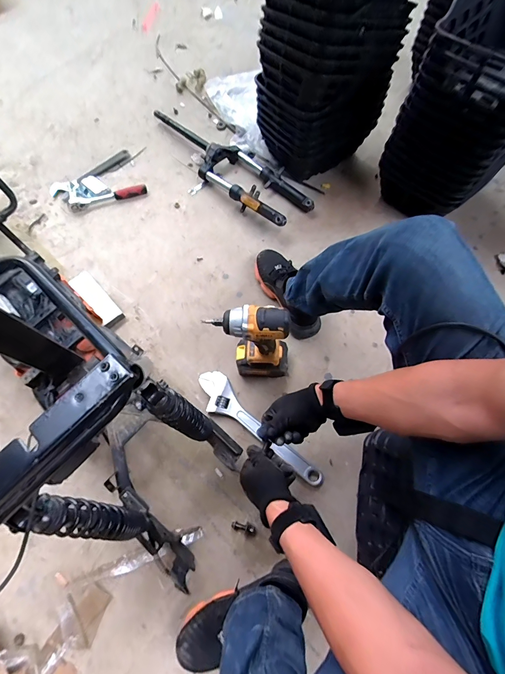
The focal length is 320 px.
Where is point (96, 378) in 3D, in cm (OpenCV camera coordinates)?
(-15.3, 4.1, 31.4)

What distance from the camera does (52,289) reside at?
0.38 meters

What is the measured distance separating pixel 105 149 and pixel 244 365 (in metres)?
0.99

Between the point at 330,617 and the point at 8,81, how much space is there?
1998 mm

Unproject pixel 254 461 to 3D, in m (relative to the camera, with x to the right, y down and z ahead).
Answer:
(0.004, 0.209, 0.538)

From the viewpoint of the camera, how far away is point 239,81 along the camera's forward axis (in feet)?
4.18

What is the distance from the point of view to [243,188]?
998 mm

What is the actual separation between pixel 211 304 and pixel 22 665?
2.642ft

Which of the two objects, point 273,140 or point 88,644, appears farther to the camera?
point 273,140

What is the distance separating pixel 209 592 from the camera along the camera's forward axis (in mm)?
629

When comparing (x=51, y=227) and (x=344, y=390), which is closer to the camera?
(x=344, y=390)

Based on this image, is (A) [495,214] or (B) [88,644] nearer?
(B) [88,644]

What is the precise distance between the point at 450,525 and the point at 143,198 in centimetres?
112.3

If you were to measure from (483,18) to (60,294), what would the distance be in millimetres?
1086

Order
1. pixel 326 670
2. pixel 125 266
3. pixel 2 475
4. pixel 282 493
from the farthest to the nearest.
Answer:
pixel 125 266 > pixel 282 493 > pixel 326 670 > pixel 2 475

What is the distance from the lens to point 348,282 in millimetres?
552

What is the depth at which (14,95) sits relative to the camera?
1.28 metres

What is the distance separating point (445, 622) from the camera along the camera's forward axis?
33.7 cm

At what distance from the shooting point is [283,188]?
1.02 m

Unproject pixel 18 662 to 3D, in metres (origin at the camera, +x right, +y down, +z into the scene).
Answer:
(-0.419, 0.584, 0.576)

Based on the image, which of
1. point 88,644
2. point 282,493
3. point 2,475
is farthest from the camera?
point 88,644

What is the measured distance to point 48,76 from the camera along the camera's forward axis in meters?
1.27

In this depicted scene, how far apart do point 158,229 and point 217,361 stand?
0.49 metres
